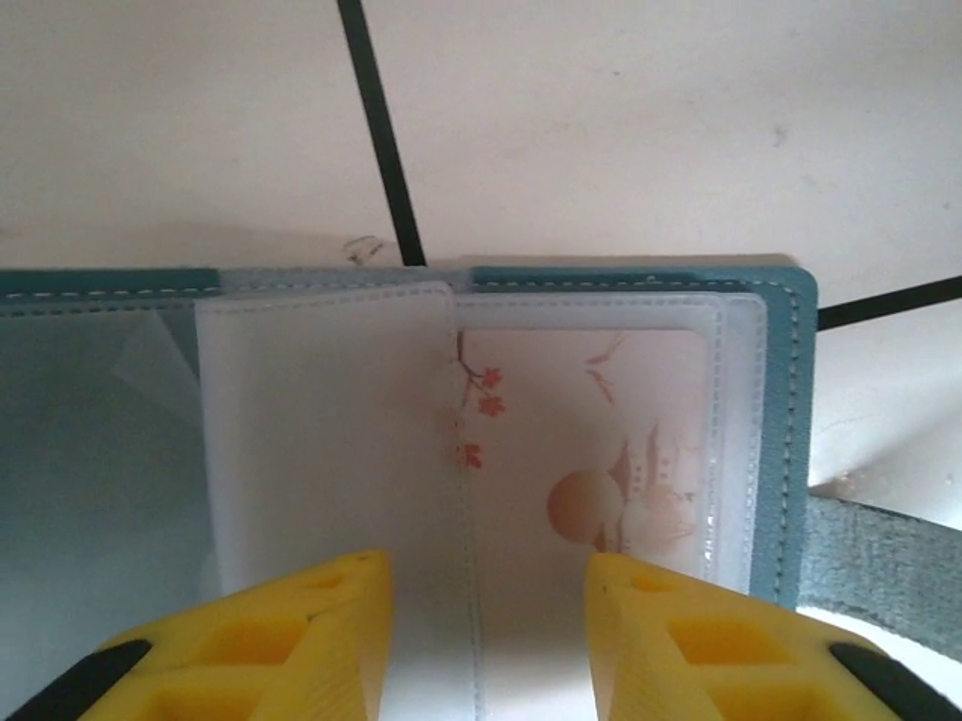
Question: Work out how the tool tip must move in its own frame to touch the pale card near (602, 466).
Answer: Should be 19 mm to the right, 13 mm up and 13 mm forward.

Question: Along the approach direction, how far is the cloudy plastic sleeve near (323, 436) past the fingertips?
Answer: 10 mm.

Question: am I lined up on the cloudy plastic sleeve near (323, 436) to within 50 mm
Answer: Yes

